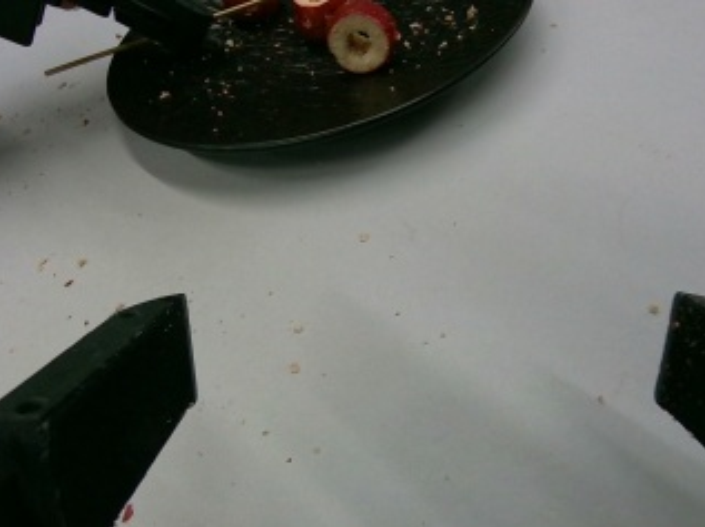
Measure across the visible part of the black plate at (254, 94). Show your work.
Physical size ≈ 17.2 cm
Edges: (116, 109), (515, 29)
Apparent size = √((515 − 116)² + (109 − 29)²) = 407 px
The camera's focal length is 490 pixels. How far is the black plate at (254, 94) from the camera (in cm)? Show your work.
Distance from the camera = focal length × physical size / apparent size = 490 × 17.2 / 407 = 20.7 cm
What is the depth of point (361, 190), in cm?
18.3
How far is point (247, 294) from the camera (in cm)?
16.4
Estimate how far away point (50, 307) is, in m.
0.179
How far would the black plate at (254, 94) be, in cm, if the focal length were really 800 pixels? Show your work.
Distance from the camera = focal length × physical size / apparent size = 800 × 17.2 / 407 = 33.8 cm
